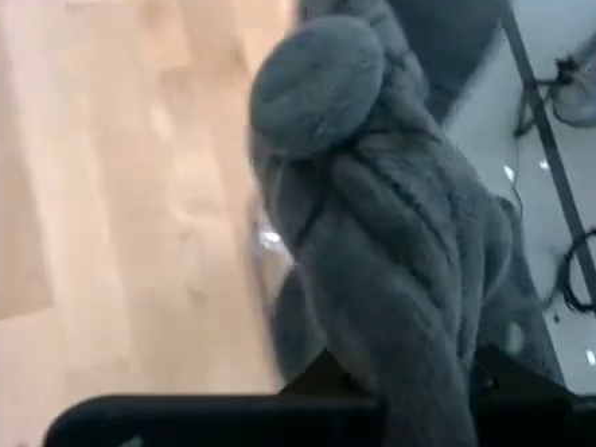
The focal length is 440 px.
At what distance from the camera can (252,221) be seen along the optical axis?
394 mm

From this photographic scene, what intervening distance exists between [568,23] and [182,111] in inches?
80.12

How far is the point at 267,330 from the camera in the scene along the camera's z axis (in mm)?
378

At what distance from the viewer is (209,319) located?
0.369m

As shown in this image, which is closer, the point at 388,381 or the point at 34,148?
the point at 388,381

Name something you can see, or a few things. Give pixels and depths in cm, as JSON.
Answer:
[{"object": "pompom", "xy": [322, 85], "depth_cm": 8.8}]

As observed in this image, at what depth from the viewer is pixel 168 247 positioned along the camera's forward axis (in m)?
0.374

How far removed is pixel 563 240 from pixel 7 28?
1.681m

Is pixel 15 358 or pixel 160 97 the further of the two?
pixel 160 97

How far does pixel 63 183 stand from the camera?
367 millimetres

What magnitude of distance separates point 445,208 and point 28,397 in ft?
1.171

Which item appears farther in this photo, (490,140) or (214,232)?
(490,140)

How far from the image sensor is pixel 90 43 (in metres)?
0.395

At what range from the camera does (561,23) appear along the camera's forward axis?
176.3 centimetres

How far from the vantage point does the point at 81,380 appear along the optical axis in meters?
0.340

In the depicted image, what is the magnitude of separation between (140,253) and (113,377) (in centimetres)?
9.6

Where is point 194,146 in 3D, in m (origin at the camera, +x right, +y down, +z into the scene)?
(-0.090, -0.068, 0.397)

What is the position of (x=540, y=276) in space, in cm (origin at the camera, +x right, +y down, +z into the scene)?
(86.6, 19.0, 145.9)
